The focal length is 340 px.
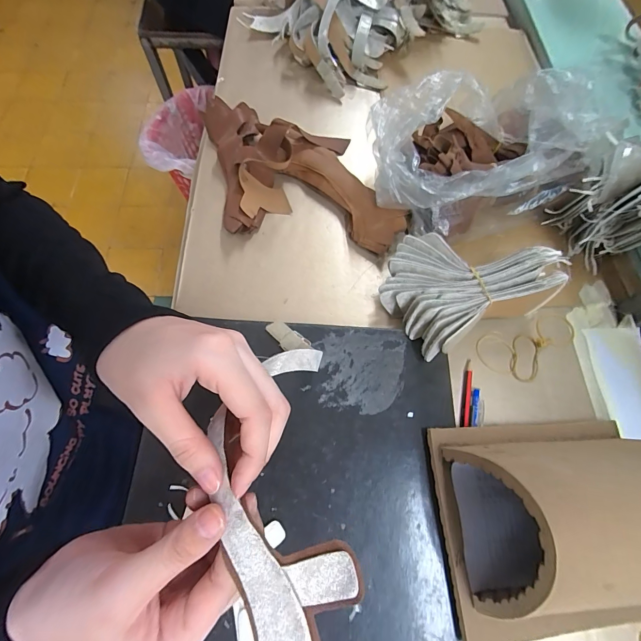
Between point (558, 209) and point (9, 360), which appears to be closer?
point (9, 360)

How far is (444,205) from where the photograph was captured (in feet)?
1.302

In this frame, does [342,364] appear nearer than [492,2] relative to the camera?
Yes

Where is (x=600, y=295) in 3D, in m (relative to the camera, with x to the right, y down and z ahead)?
(0.339, -0.031, 0.412)

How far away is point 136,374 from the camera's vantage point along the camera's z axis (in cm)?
17.6

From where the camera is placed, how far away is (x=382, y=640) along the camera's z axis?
0.268 meters

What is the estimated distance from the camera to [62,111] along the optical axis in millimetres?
1436

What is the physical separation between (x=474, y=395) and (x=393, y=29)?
559 millimetres

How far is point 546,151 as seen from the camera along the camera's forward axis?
16.29 inches

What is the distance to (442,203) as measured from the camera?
1.291 ft

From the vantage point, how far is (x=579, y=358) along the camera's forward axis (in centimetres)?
38.7

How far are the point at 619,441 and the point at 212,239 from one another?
1.601 ft

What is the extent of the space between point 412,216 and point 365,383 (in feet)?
0.721

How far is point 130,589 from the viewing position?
0.155 meters

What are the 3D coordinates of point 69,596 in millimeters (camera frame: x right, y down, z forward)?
(-115, 126, 157)

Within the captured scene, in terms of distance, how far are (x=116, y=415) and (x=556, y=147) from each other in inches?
22.67

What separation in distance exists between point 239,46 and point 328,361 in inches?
22.38

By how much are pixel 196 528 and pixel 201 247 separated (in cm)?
34.2

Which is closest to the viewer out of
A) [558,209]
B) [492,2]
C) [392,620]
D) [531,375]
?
[392,620]

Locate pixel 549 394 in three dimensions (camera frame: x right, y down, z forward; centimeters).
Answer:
(24.7, 8.0, 36.8)

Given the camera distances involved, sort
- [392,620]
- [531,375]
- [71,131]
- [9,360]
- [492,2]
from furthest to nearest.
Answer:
[71,131] → [492,2] → [531,375] → [392,620] → [9,360]

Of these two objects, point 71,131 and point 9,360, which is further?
point 71,131

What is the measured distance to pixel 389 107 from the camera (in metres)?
0.402
